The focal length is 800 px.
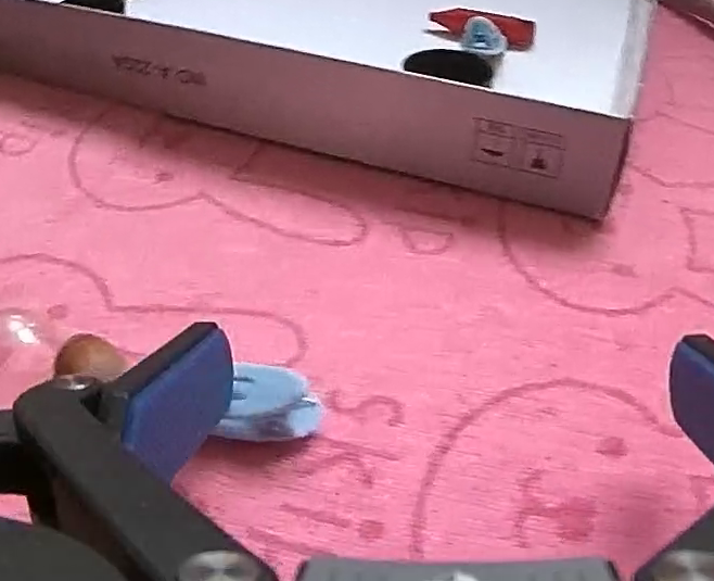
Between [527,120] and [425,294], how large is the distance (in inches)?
2.33

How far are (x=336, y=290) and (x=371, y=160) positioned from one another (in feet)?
0.19

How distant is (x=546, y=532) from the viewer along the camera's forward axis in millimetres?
158

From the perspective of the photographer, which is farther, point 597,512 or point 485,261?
point 485,261

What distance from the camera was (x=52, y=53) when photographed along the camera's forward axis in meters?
0.27

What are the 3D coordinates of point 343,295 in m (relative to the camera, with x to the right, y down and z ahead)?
(-0.004, 0.001, 0.211)

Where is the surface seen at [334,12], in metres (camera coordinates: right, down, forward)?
(-0.011, -0.123, 0.347)

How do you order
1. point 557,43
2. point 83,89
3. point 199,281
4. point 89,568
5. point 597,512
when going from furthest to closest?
1. point 557,43
2. point 83,89
3. point 199,281
4. point 597,512
5. point 89,568

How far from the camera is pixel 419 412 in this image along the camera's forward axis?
182mm

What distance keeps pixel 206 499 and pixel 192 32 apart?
0.15 meters

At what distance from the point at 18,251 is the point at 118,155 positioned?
5.3 centimetres

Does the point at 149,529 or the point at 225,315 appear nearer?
the point at 149,529

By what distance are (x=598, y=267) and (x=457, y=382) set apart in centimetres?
6.2

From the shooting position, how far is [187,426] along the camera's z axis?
0.12 meters

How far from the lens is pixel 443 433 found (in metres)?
0.18

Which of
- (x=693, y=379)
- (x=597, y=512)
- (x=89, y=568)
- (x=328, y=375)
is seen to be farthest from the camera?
(x=328, y=375)

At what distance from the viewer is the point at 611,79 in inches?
12.09

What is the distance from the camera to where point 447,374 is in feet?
0.63

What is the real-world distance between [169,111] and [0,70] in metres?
0.08

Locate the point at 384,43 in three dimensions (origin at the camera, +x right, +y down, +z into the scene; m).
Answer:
(0.011, -0.101, 0.323)

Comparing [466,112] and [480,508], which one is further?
[466,112]

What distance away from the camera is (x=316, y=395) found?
0.609 feet

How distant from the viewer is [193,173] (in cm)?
24.8
